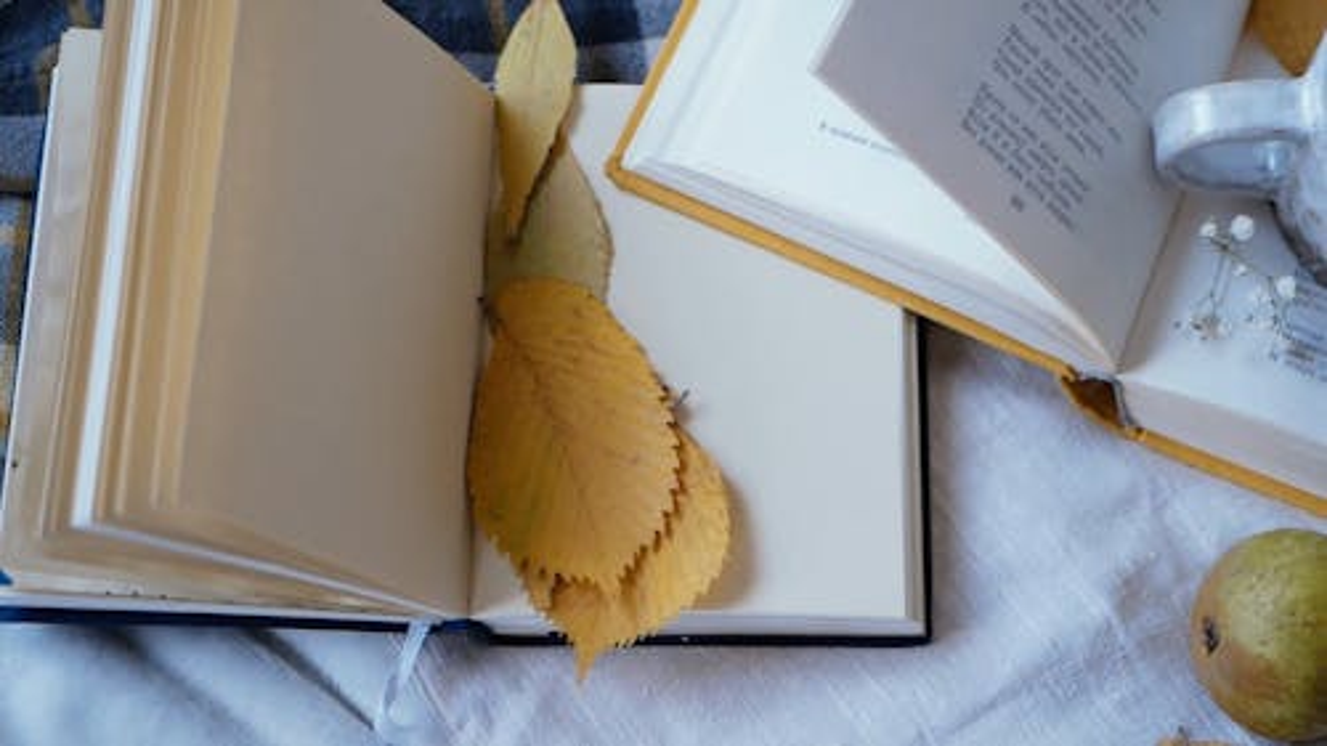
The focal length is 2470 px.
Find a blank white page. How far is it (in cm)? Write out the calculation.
Position in the image: (765, 410)
Edge pixels: (601, 86), (877, 617)
Span in the image = sqrt((877 - 601)^2 + (617 - 86)^2) = 598 px
Actual span ≈ 20.6 cm
Distance = focal length * actual span / span in the image = 2470 * 20.6 / 598 = 85.1 cm
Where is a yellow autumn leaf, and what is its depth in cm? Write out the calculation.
Position in the image: (569, 436)
Edge pixels: (548, 280), (587, 580)
Span in the image = sqrt((587 - 548)^2 + (580 - 280)^2) = 303 px
Actual span ≈ 10.3 cm
Distance = focal length * actual span / span in the image = 2470 * 10.3 / 303 = 84.0 cm
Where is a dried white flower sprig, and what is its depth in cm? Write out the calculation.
Position in the image: (1222, 282)
Edge pixels: (1214, 219), (1269, 354)
Span in the image = sqrt((1269 - 1214)^2 + (354 - 219)^2) = 146 px
Actual span ≈ 4.9 cm
Distance = focal length * actual span / span in the image = 2470 * 4.9 / 146 = 82.9 cm
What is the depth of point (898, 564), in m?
0.83
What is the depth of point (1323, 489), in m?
0.84
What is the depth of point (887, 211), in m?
0.82
